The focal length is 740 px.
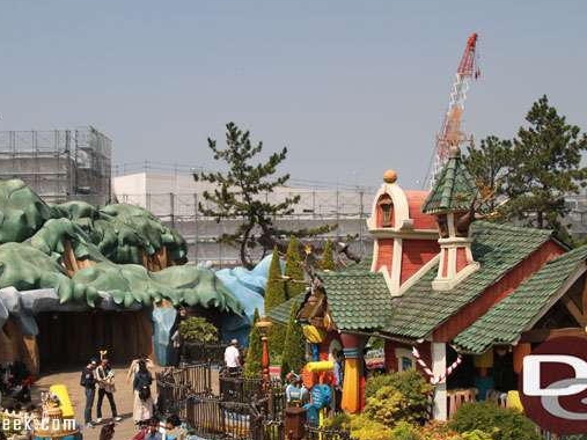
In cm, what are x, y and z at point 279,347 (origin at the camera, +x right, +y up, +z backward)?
(-47, -430, -2493)

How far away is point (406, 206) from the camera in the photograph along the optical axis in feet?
49.5

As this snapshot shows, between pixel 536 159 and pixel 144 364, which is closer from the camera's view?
pixel 144 364

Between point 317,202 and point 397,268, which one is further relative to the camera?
point 317,202

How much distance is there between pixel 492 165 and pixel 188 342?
21426 mm

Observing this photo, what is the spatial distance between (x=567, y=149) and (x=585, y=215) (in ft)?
49.2

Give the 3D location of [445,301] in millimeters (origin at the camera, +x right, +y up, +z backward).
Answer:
(2729, -1470, -13443)

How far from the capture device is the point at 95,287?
24.0 meters

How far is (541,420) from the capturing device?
7.85m

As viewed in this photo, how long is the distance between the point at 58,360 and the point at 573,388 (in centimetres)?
2154

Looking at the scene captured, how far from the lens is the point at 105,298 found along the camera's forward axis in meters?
23.6

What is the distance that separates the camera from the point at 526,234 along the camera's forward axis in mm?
14583

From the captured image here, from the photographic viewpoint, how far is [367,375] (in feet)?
52.2

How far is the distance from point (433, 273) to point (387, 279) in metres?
0.94

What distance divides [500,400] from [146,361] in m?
6.98

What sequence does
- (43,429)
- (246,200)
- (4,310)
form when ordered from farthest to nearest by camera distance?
1. (246,200)
2. (4,310)
3. (43,429)

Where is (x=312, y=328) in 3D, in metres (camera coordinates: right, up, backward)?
(0.39, -2.28, -15.63)

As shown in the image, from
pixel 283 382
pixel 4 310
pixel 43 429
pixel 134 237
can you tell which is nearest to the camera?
pixel 43 429

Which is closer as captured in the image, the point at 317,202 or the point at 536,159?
the point at 536,159

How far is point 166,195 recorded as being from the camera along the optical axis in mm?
49936

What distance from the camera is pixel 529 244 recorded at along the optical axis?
13978 millimetres

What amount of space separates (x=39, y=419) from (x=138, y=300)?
11.1 m

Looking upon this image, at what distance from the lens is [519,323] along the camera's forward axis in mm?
12061
